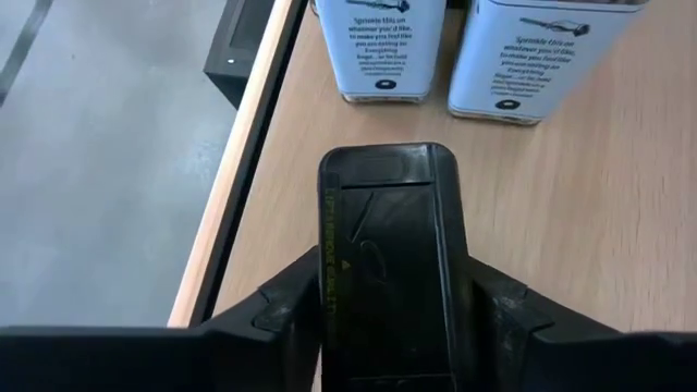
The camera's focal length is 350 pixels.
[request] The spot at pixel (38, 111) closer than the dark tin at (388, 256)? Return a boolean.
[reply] false
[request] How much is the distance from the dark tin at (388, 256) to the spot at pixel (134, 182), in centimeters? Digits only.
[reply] 131.4
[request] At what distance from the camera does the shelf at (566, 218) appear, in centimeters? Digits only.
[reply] 14.7
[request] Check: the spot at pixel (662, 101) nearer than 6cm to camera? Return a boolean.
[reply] false
